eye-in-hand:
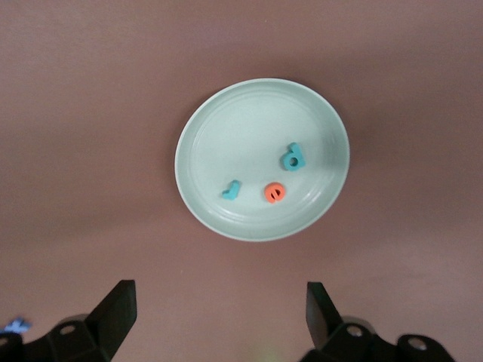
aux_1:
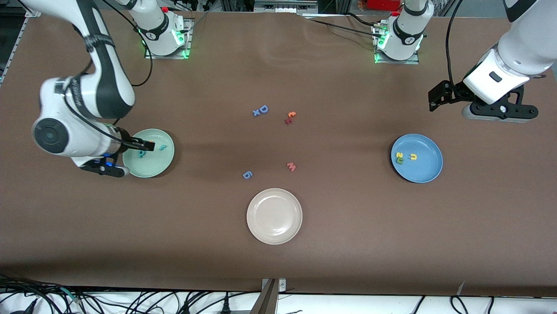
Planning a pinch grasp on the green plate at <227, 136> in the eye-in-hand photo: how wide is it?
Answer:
~19.6 centimeters.
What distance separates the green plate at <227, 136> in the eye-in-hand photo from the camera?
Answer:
~33.0 centimeters.
